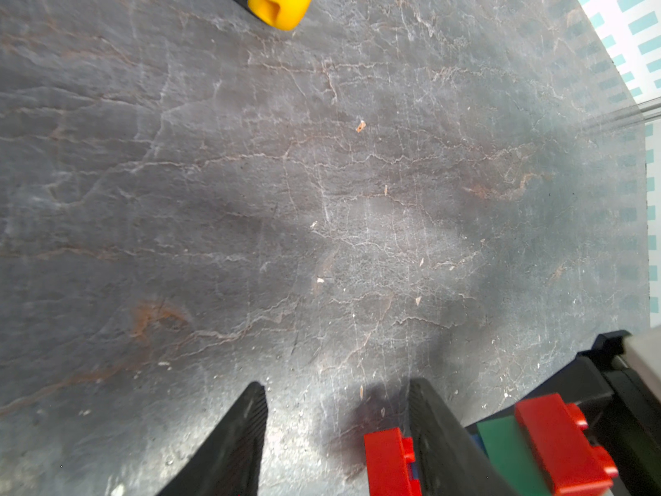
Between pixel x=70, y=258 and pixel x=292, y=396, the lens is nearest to pixel x=70, y=258.
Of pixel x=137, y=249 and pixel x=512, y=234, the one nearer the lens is pixel x=137, y=249.
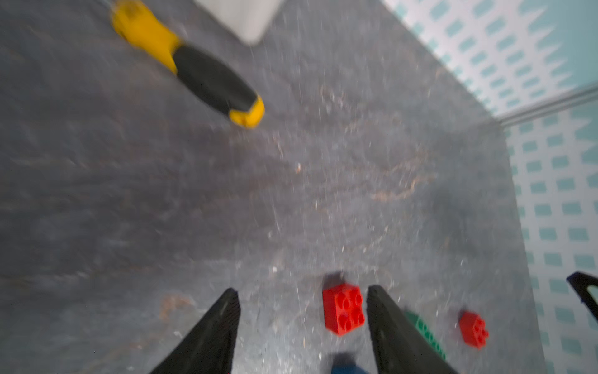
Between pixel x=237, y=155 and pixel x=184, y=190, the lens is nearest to pixel x=184, y=190.
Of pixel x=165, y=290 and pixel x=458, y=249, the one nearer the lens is pixel x=165, y=290.
